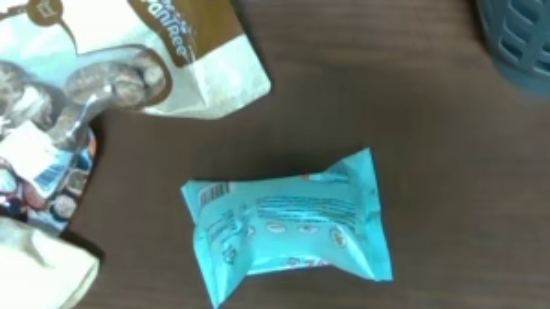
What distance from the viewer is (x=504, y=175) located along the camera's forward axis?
0.396 meters

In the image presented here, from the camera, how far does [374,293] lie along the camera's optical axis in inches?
14.77

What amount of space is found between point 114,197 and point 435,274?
215 millimetres

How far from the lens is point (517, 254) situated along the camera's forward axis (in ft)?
1.235

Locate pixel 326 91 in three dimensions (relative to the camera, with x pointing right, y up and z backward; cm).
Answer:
(3.6, 4.6, -43.0)

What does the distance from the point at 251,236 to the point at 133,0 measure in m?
0.182

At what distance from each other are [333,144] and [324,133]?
0.034 feet

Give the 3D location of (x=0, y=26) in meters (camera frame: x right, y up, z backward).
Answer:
(-0.182, 0.084, -0.377)

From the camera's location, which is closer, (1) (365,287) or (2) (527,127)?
(1) (365,287)

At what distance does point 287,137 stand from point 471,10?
0.169m

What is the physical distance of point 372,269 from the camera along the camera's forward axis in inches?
13.66

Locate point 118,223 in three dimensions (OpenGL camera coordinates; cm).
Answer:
(-10.6, -4.6, -40.6)

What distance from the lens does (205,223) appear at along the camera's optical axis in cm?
36.8

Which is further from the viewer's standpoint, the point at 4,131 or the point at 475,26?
the point at 475,26

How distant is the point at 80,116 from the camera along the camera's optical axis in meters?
0.386

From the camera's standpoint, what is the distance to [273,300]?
0.379 meters

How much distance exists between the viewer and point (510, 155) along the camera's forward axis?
15.74 inches

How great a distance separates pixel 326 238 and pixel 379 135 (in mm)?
96

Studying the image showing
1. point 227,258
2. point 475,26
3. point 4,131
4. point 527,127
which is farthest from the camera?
point 475,26

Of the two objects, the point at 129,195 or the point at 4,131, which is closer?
the point at 4,131

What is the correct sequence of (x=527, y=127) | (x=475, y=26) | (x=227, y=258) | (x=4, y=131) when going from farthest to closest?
(x=475, y=26) > (x=527, y=127) > (x=4, y=131) > (x=227, y=258)

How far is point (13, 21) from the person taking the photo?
37.9cm

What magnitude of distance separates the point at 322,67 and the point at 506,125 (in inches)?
5.15
